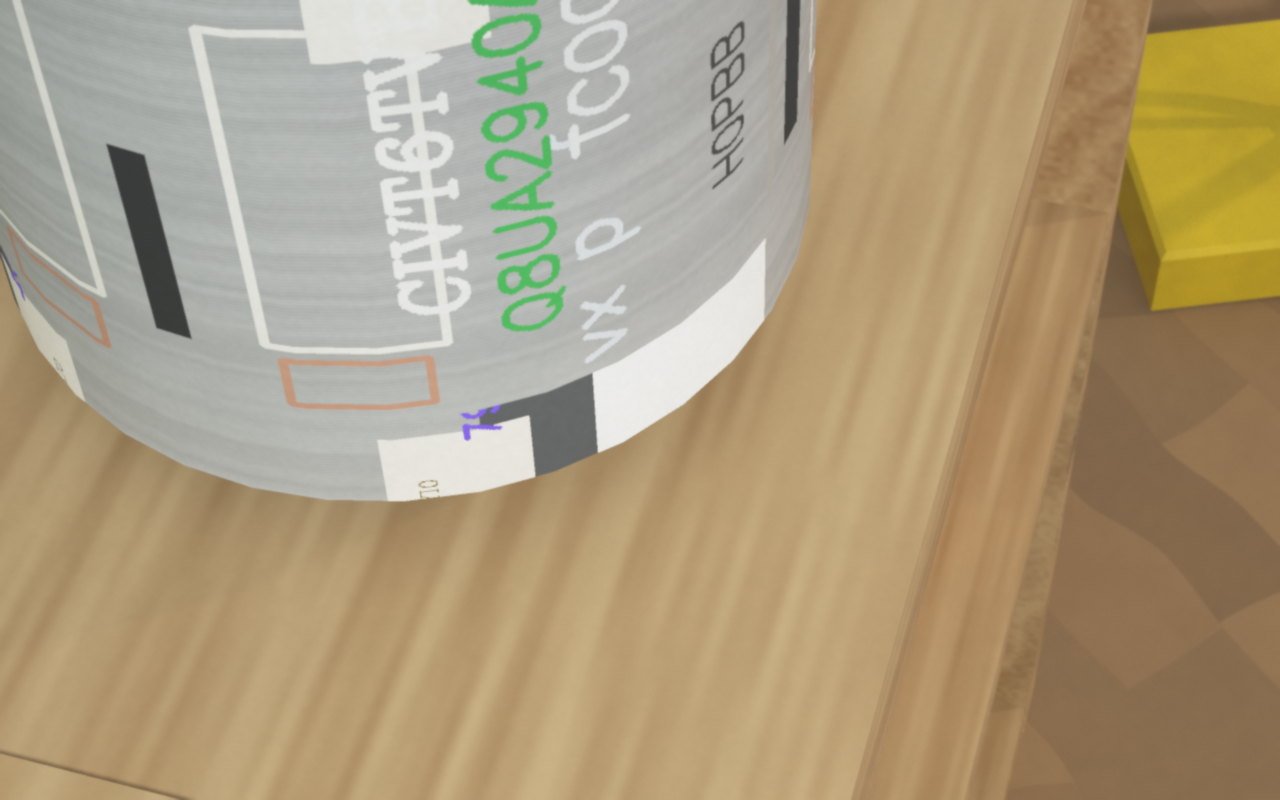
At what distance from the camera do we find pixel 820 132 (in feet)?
0.946

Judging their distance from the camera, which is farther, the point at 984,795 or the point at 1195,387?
the point at 1195,387

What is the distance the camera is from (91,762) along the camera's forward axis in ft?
0.790

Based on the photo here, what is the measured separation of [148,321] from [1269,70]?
2.142 feet

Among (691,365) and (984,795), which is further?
(984,795)

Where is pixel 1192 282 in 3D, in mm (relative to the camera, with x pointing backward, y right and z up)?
(-796, 170, 36)

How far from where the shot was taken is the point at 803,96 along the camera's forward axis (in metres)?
0.252

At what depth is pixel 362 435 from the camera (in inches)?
9.56

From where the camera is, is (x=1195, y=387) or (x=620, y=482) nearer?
(x=620, y=482)

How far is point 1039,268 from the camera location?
536mm

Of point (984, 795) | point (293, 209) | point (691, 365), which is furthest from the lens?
point (984, 795)

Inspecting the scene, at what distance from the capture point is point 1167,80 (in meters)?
0.831

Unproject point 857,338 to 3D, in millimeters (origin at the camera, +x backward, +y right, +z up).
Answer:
(-270, 23, 6)

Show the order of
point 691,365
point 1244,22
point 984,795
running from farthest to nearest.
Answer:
point 1244,22 → point 984,795 → point 691,365

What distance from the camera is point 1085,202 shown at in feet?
1.786

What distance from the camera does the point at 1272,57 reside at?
0.836m

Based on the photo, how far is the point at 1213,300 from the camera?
0.805 meters

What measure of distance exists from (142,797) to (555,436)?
51 millimetres

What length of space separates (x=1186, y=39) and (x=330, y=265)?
660mm

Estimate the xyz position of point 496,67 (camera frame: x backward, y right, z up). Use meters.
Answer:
(-0.209, -0.012, 0.027)

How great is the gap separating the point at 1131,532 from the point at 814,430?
0.510m

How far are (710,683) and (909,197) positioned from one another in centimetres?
6.6

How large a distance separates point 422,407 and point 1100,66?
303 millimetres
